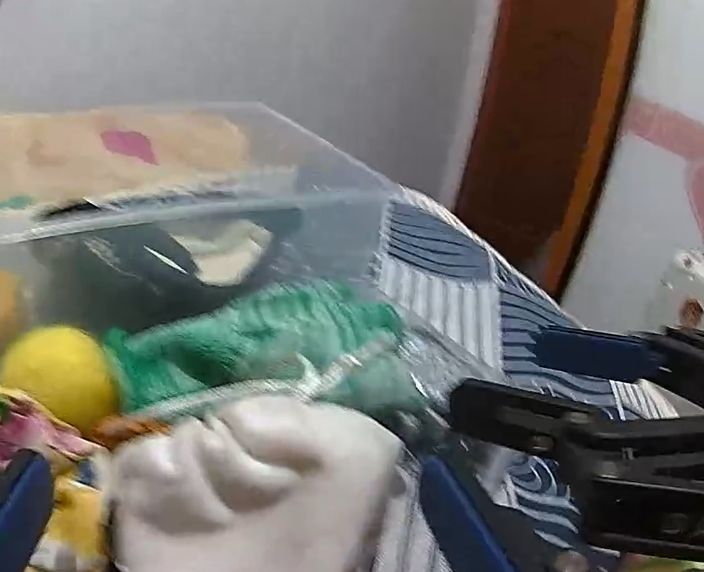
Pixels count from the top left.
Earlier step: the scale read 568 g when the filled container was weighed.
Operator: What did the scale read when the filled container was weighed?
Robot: The scale read 568 g.
Operator: Tell me the distance from the viewpoint to the spot at (254,522).
Robot: 10.9 cm
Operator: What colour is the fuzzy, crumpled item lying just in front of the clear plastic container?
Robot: Green
Operator: What is the depth value of the yellow ball at (58,369)?
Robot: 14.5 cm
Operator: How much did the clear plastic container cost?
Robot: The photo can't show what the container cost, so I can't tell.
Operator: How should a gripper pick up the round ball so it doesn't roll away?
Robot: Grip both sides evenly and gently
